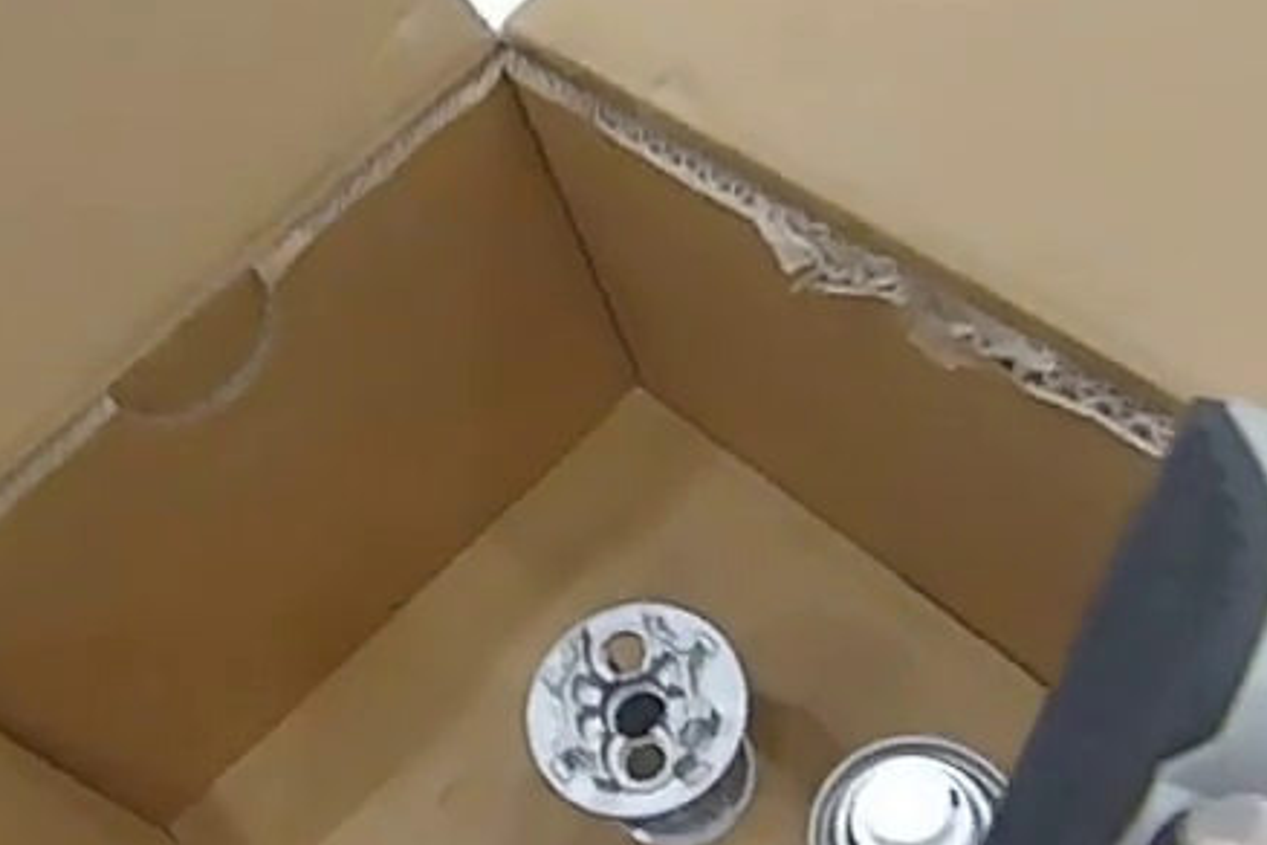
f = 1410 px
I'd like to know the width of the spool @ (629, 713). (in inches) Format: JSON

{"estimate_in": 2.3}

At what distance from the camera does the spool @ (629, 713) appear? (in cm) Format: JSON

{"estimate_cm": 37.3}

